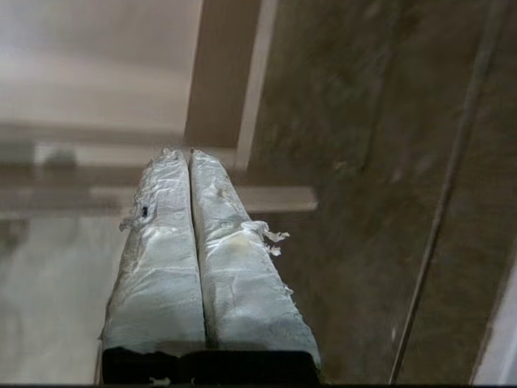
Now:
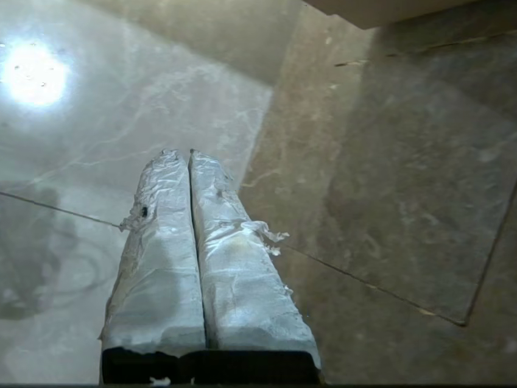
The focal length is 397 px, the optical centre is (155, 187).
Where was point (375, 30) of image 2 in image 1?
out of view
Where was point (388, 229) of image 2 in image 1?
[308, 97]
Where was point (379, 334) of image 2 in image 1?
[310, 192]
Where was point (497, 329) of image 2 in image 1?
[394, 165]
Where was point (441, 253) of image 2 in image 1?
[350, 109]
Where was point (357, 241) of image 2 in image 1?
[284, 114]
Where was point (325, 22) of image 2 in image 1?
out of view
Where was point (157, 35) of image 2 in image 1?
out of view
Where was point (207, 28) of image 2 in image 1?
out of view
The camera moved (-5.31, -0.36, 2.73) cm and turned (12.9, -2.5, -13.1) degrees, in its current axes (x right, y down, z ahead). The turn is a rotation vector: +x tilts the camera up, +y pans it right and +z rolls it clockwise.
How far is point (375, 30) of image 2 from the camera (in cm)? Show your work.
In image 1: out of view, so can't triangulate
Estimated depth ≈ 55.4 cm
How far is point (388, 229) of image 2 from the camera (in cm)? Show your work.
In image 1: (308, 97)
Lens distortion: small
Corrected for the turn = (308, 97) rotated by (-12.9, 2.5, 13.1) degrees = (332, 225)
Parallax in x = 332 − 388 = -56 px
Pixels from centre = 332 − 155 = 177 px
Depth = (focal length × move right − pixels from centre × move ahead) / parallax = (397 × (-5.31) − 177 × 2.73) / (-56) = (-2108.07 − 483.21) / (-56) = -2591.28 / (-56) = 46.3 cm
